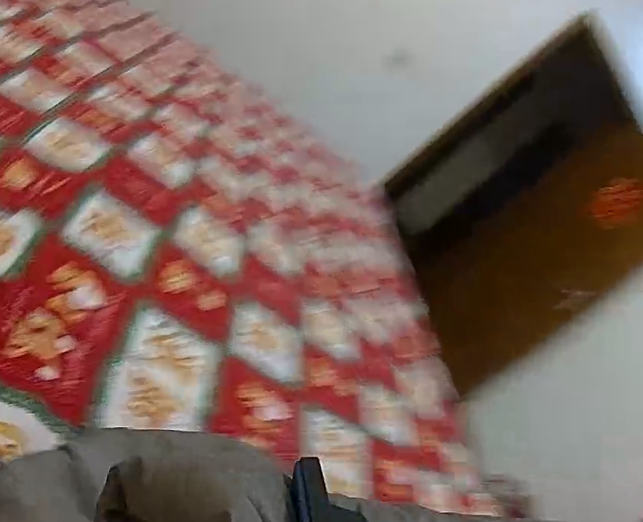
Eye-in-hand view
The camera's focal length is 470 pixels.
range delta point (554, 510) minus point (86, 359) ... 1.233 m.
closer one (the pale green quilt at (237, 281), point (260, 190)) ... Not found.
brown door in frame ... Yes.
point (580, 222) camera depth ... 2.182 m.
